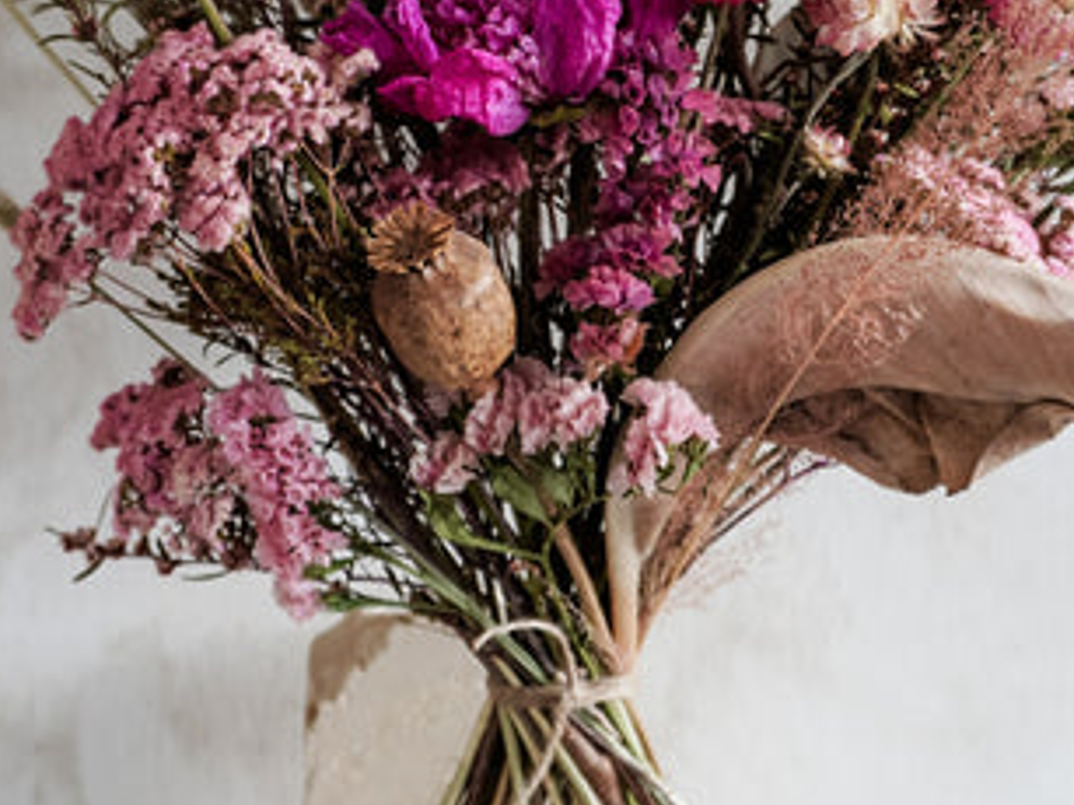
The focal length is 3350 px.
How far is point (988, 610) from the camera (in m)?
1.069
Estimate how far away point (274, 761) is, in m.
1.069
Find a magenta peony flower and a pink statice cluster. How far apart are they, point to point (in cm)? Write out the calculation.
Magenta peony flower: at (495, 22), depth: about 77.6 cm
Pink statice cluster: at (173, 159), depth: about 78.2 cm
Difference across the image: about 8.2 cm
Depth difference = 78.2 - 77.6 = 0.6 cm
Distance = sqrt(difference across the image^2 + depth difference^2) = sqrt(8.2^2 + 0.6^2) = 8.2 cm
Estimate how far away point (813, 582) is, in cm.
106.7
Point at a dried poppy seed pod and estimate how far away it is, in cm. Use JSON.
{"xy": [439, 299], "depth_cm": 78.4}
